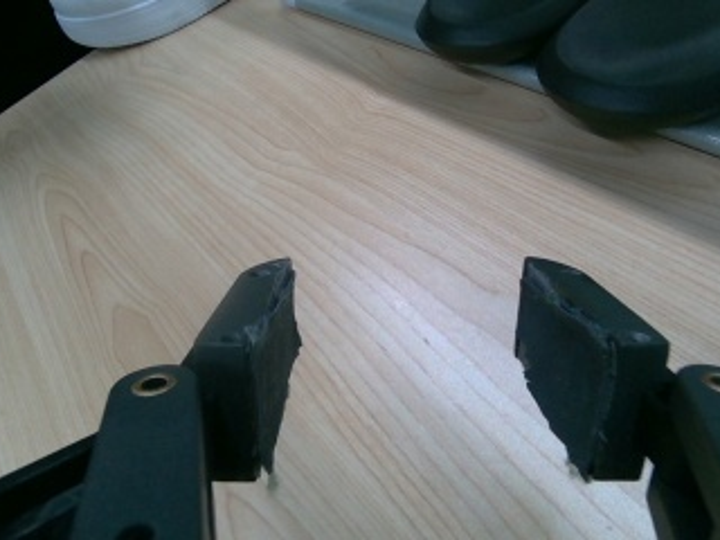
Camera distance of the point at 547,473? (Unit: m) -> 0.157 metres.
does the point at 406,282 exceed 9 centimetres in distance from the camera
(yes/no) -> yes
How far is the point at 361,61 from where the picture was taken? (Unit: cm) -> Depth: 32.1 centimetres.
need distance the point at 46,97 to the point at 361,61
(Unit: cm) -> 30.9 centimetres
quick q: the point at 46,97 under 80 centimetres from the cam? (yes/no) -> yes
